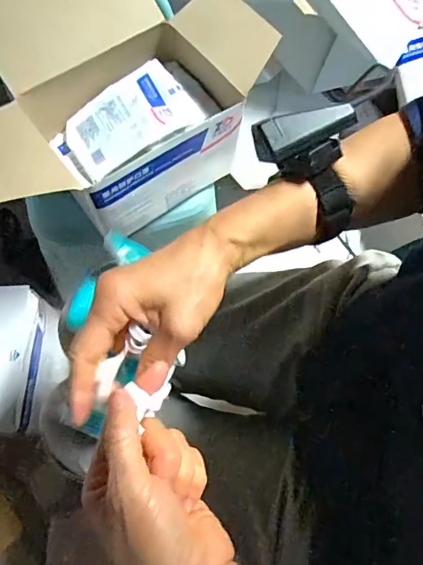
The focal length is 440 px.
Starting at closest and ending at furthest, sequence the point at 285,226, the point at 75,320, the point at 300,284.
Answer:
1. the point at 285,226
2. the point at 75,320
3. the point at 300,284

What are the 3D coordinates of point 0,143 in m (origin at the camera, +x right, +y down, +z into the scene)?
(-0.278, -0.183, 0.566)

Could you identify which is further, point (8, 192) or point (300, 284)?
point (8, 192)

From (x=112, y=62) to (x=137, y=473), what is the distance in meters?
0.602

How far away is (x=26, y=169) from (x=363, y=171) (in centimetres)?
41.5

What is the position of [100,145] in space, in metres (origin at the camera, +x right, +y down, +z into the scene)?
(-0.167, -0.205, 0.647)

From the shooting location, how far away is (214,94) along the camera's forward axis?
67.4 cm

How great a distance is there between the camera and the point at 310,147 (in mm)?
309

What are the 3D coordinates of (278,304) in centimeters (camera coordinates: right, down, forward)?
(7.1, 2.2, 47.1)

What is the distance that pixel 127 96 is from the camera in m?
0.653

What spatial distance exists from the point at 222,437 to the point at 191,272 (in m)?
0.242

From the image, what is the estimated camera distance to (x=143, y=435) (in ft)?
0.930

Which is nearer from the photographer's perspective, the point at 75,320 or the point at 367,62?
the point at 75,320

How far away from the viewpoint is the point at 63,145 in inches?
26.67

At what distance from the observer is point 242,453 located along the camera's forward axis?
1.502ft

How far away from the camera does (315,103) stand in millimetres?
910

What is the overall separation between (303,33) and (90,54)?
0.433 m

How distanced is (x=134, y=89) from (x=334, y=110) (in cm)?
43.7

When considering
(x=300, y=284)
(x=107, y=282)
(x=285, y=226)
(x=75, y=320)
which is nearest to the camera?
(x=107, y=282)

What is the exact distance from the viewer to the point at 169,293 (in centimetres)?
28.8

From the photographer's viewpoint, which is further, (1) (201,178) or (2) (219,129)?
(1) (201,178)

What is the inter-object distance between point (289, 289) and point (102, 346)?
0.241 meters

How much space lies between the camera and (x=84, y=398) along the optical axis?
0.965 ft
